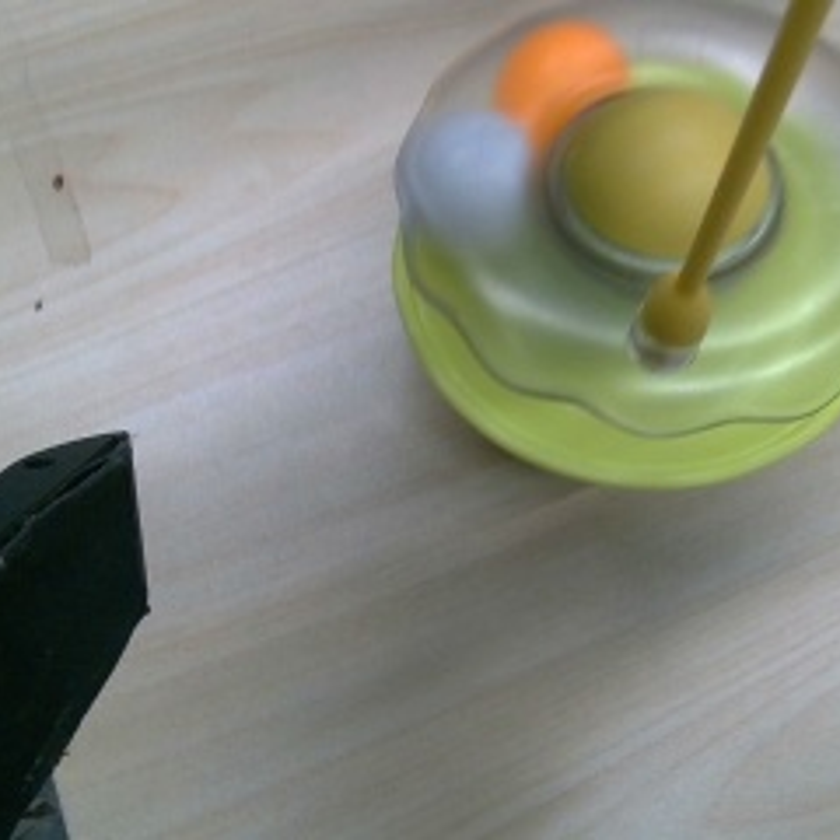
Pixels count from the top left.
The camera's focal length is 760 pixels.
Query: Does the orange ball located at (568, 68) fall inside the left half of the frame?
Result: No.
Query: To back away from the orange ball located at (568, 68), should the gripper move toward the left or right side of the image?
Result: Left.
